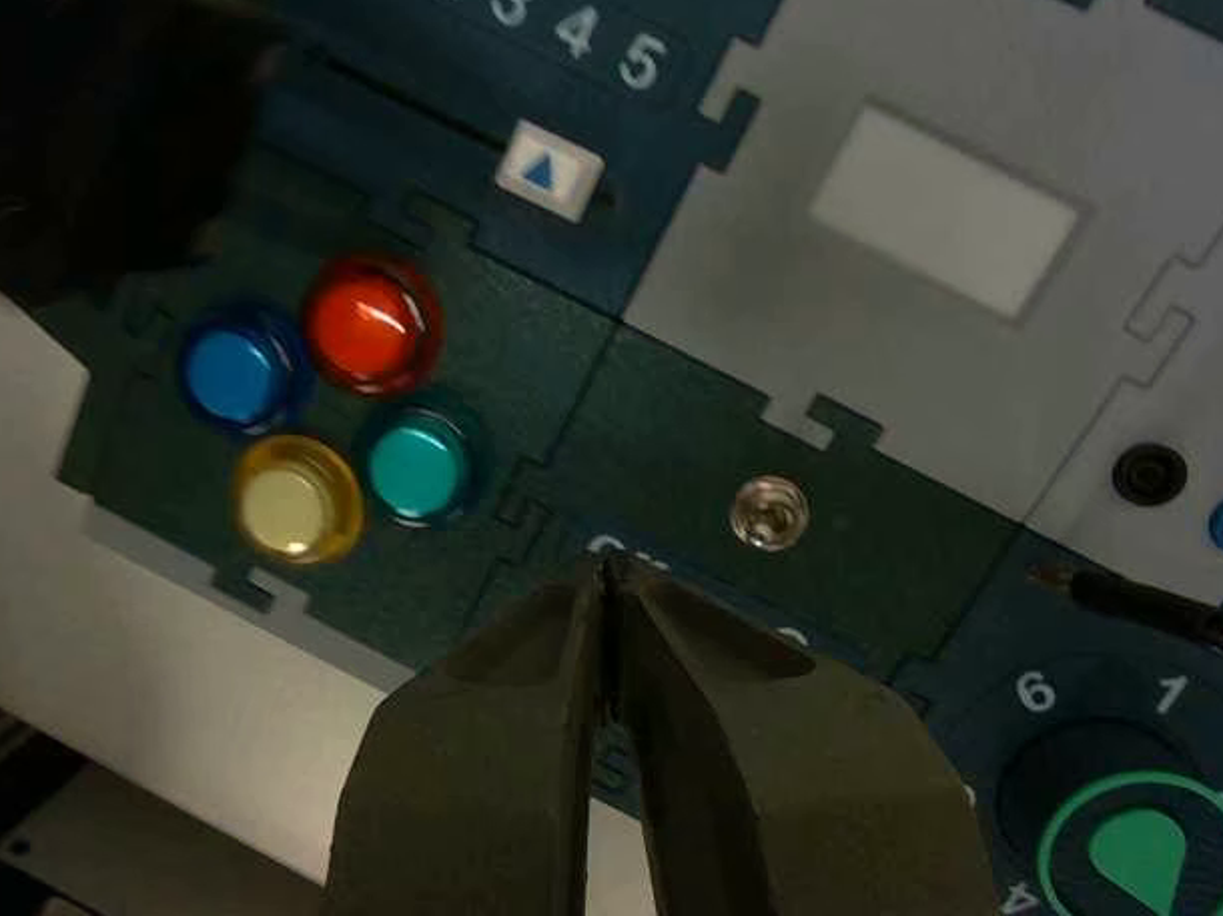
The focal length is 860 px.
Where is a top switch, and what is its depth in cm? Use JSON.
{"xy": [770, 516], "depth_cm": 19.7}
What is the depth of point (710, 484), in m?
0.198
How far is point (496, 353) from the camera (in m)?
0.198
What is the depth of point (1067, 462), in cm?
18.7
